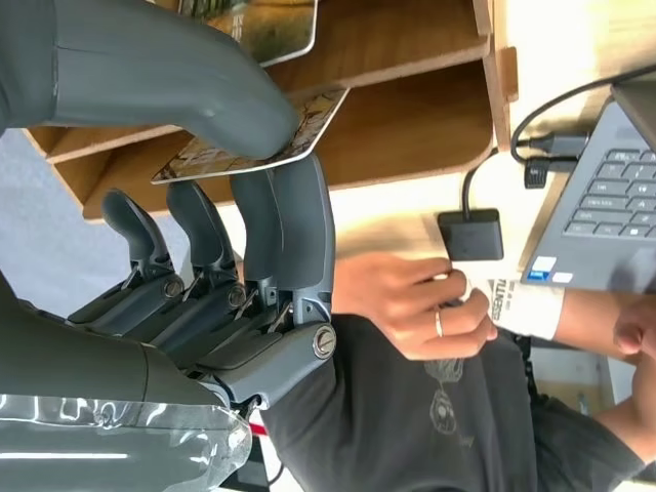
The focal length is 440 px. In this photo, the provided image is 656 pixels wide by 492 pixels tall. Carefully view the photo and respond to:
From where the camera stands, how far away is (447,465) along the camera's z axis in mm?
510

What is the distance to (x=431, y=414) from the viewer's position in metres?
0.535

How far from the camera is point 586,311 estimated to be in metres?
0.475

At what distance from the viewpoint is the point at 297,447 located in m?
0.527

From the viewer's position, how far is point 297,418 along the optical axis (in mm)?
530

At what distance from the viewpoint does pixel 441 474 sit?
0.508 metres
